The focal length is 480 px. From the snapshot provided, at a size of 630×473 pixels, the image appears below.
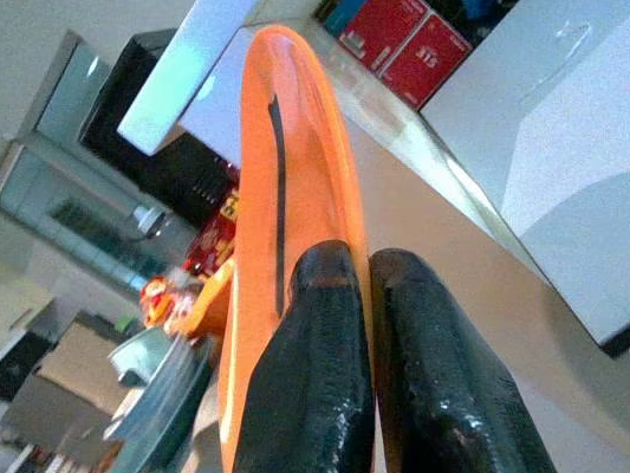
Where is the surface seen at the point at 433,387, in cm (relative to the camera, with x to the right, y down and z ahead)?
(1.5, 1.9, 6.0)

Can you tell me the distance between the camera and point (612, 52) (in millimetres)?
463

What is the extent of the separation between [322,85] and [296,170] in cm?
6.9

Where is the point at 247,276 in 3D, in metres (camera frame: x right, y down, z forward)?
(-0.032, 0.019, 0.228)

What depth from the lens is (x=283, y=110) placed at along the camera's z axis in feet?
0.623

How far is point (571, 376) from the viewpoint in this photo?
52.1cm

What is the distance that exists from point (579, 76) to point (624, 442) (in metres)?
0.438

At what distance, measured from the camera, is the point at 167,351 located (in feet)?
2.147

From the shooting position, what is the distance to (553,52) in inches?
22.62

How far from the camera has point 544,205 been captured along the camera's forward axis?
407 millimetres

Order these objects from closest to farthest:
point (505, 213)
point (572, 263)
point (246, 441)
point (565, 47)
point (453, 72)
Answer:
point (246, 441) < point (572, 263) < point (505, 213) < point (565, 47) < point (453, 72)

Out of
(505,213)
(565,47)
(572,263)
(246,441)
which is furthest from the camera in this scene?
(565,47)

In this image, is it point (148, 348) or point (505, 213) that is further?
point (148, 348)

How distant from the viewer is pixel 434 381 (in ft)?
0.198

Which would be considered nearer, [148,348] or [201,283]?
[148,348]

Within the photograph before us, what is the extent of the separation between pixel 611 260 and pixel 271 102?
25.1cm

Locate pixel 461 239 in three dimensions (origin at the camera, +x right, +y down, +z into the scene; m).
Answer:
(0.137, 0.002, 0.444)

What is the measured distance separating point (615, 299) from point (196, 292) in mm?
845

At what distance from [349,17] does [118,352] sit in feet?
2.422

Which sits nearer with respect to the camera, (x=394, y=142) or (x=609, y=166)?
(x=609, y=166)

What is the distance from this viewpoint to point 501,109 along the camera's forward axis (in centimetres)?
60.6

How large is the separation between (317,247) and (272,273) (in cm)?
13.3

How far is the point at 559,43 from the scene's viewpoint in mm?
578
